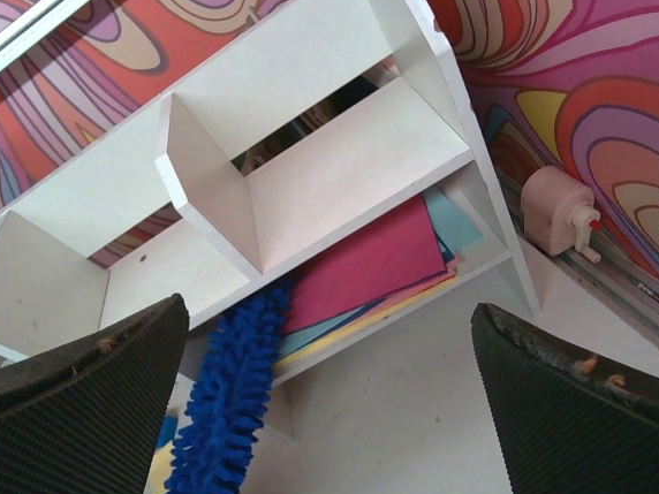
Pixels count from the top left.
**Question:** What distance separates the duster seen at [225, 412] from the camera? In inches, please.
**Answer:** 14.7 in

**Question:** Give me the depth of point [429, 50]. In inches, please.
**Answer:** 11.4 in

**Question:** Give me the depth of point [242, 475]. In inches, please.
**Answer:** 14.1 in

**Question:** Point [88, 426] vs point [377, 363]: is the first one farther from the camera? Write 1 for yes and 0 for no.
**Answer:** 0

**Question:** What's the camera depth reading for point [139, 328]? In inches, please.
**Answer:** 4.5 in

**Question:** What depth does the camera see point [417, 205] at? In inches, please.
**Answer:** 19.1 in

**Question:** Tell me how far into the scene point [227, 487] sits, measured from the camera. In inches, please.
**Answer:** 13.6 in

